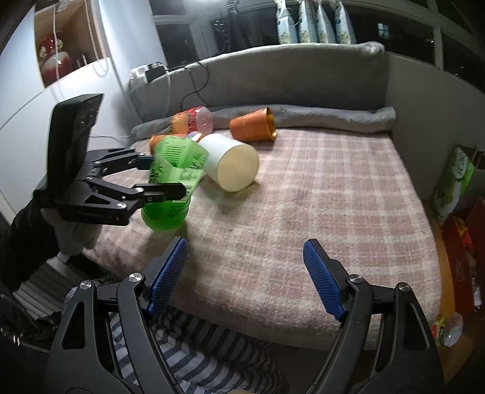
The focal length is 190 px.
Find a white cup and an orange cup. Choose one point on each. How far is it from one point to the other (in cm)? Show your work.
White cup: at (233, 161), depth ~ 25.1 cm
Orange cup: at (255, 126), depth ~ 34.2 cm
Gap in the image plane ~ 9.2 cm
Depth gap = 34.2 - 25.1 = 9.1 cm
Distance = sqrt(gap in the image plane**2 + depth gap**2) = sqrt(9.2**2 + 9.1**2) = 12.9 cm
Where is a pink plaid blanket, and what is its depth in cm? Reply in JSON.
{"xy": [341, 189], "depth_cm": 23.6}
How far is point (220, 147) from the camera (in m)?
0.25
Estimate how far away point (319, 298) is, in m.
0.14
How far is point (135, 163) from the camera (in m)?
0.20
